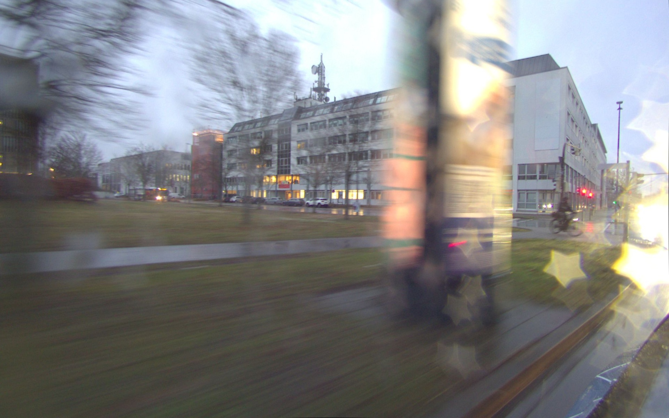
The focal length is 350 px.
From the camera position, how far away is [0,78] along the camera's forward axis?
422 centimetres

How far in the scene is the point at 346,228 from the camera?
13823 millimetres

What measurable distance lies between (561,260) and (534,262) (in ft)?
3.22

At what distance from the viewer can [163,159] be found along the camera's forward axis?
57.1 metres

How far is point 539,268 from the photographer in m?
6.72

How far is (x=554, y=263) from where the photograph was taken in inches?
292

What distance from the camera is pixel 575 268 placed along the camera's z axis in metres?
7.00

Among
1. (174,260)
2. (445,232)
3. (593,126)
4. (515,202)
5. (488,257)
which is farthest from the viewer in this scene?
(593,126)

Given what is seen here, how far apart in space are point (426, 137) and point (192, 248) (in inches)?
251

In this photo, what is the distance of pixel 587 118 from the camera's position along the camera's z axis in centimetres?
6506

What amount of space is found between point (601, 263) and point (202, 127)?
14.8 meters

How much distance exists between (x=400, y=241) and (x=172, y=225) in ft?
46.4

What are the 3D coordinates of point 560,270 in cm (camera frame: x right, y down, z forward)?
(446, 121, 669)

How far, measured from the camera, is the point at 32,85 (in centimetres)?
416

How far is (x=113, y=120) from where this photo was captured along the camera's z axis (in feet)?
44.9

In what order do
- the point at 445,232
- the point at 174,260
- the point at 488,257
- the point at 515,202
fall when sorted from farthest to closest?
the point at 515,202 → the point at 488,257 → the point at 174,260 → the point at 445,232

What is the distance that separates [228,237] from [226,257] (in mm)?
3167

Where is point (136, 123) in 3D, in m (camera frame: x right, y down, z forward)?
(-7.22, -2.94, 12.89)

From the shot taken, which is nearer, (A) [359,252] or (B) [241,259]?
(B) [241,259]

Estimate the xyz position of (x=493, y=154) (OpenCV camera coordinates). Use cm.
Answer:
(2396, -706, 5063)

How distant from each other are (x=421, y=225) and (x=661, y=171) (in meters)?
54.0

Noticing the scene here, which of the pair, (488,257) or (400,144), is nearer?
(400,144)

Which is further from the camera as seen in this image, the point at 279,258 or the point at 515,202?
the point at 515,202
